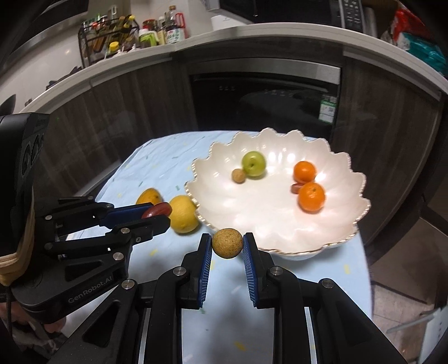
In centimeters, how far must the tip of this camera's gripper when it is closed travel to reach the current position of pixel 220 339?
13.5

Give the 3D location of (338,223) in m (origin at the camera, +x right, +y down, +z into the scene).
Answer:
(0.162, 0.045, 0.210)

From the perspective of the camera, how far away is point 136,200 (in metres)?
0.326

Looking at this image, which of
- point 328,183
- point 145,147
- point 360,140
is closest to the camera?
point 328,183

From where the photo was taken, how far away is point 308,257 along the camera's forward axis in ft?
0.522

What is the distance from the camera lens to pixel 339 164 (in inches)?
10.49

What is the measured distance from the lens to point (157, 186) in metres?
0.352

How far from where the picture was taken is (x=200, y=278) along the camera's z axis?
0.077 metres

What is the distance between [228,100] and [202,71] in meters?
0.169

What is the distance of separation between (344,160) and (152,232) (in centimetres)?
31.6

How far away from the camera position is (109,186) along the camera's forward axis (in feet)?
1.184

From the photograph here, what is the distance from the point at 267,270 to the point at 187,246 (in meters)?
0.191

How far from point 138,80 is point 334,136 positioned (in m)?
0.708

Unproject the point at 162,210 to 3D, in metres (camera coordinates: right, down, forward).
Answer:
(-0.058, 0.017, 0.148)

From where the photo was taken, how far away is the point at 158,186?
1.159 feet

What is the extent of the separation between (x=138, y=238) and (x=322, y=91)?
524mm

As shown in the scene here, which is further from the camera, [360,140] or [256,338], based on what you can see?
[360,140]

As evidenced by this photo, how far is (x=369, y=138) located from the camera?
351mm

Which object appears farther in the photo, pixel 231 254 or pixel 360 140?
pixel 360 140

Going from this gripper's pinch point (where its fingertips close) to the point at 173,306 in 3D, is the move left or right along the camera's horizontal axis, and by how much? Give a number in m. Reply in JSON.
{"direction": "left", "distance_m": 0.022}

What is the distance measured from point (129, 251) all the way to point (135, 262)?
0.557 feet

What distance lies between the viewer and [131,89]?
483mm

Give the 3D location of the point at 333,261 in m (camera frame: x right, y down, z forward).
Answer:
(0.149, 0.096, 0.195)

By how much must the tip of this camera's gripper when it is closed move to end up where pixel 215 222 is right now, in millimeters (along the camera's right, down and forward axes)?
(-15, 4, 102)

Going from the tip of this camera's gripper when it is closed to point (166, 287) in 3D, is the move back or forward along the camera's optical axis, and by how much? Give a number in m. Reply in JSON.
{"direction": "back", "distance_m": 0.063}

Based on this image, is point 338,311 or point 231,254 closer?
point 338,311

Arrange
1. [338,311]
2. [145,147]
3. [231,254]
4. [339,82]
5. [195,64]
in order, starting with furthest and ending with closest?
[195,64] → [145,147] → [339,82] → [231,254] → [338,311]
